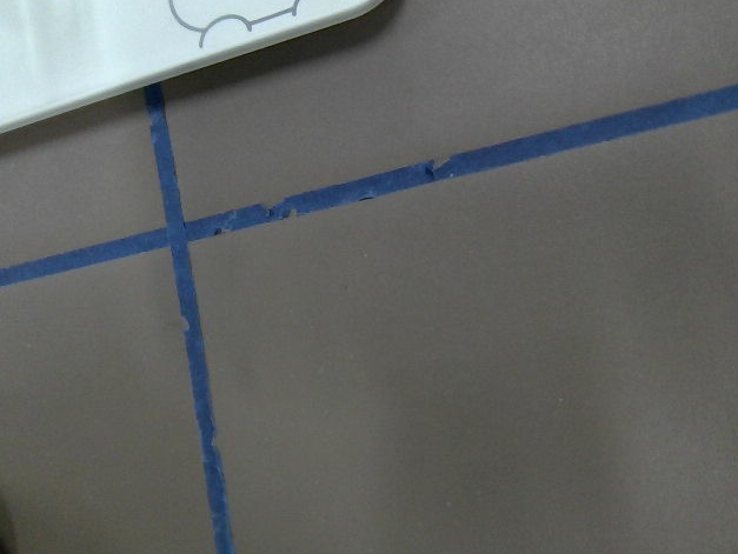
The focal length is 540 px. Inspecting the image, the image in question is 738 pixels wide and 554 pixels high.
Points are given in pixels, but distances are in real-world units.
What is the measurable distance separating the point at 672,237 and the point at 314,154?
159 millimetres

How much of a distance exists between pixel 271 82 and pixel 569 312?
174 millimetres

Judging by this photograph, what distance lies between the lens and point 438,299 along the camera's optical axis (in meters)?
0.24

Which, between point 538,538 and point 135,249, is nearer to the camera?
point 538,538

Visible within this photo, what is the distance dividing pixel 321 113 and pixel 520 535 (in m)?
0.21

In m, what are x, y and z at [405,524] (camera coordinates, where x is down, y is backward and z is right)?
(0.110, -0.243, 0.016)

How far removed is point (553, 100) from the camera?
0.762 feet

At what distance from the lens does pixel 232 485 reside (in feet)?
0.86

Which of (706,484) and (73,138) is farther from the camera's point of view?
(73,138)

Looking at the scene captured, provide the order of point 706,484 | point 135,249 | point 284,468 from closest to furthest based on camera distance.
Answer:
point 706,484
point 284,468
point 135,249

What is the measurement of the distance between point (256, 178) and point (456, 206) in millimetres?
98

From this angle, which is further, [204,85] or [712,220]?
[204,85]

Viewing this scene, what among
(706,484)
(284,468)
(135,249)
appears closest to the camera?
(706,484)

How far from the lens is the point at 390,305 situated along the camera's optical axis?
9.74 inches

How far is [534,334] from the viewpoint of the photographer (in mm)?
232

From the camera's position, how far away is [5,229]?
0.30 meters

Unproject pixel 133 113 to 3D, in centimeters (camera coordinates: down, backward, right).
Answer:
(-8.5, -28.2, -12.2)

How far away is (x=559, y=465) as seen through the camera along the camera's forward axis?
228 mm

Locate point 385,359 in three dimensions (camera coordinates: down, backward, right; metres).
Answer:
(0.037, -0.247, 0.007)

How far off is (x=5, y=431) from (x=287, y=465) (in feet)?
0.54

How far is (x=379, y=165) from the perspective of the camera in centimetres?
25.0

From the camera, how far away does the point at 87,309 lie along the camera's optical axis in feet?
0.94

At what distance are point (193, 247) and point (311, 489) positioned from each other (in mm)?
130
